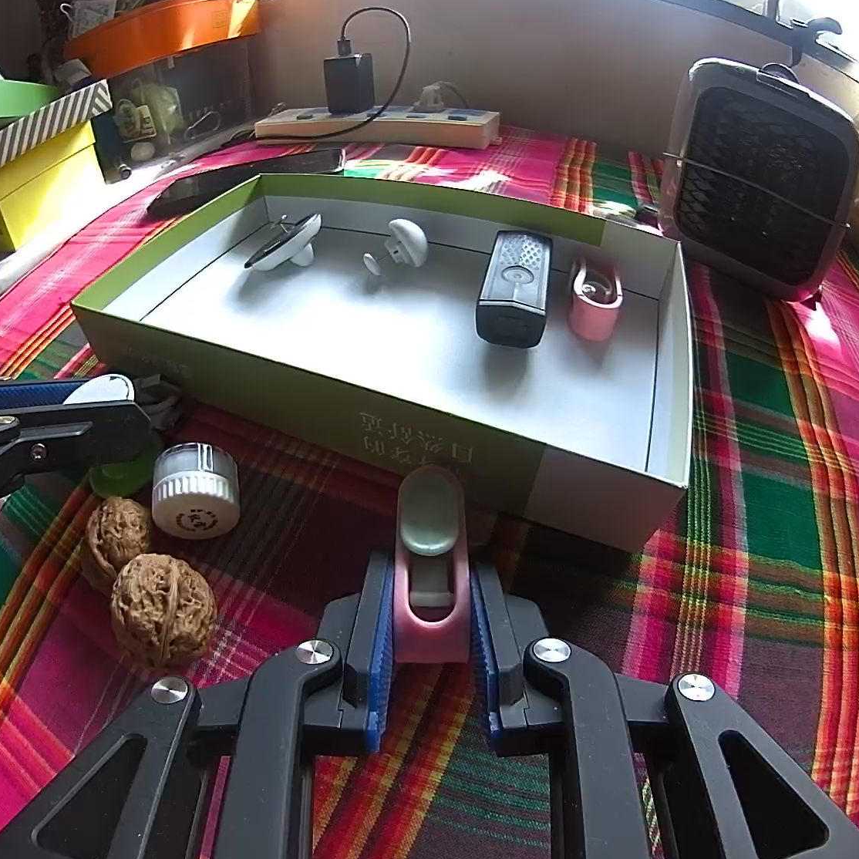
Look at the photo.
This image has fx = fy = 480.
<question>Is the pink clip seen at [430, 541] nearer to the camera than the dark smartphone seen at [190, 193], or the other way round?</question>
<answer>The pink clip</answer>
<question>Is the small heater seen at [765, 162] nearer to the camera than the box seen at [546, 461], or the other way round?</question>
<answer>The box</answer>
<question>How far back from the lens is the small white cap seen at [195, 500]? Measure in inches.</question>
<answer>~4.7 in</answer>
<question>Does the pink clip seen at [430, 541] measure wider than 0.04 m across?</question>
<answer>No</answer>
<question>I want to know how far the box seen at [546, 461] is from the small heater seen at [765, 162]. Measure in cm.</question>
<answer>~22.6 cm</answer>
